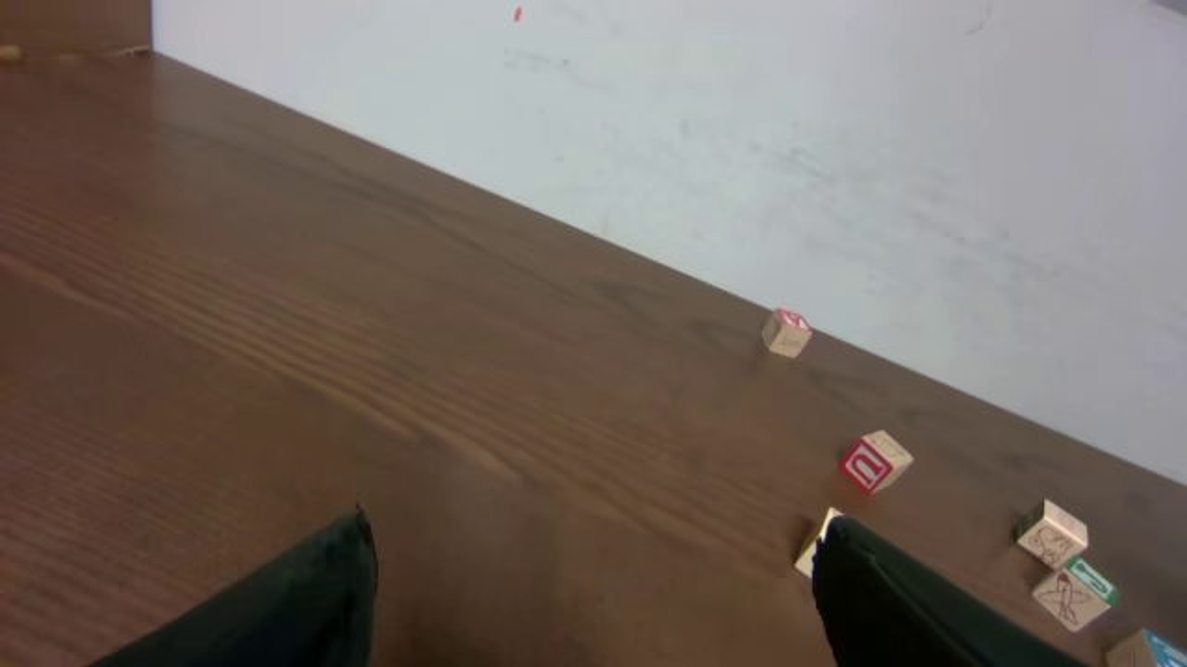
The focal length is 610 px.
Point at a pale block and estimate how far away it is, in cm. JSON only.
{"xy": [1052, 534], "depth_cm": 41.3}
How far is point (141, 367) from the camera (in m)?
0.290
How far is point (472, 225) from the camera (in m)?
0.538
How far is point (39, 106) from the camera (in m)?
0.446
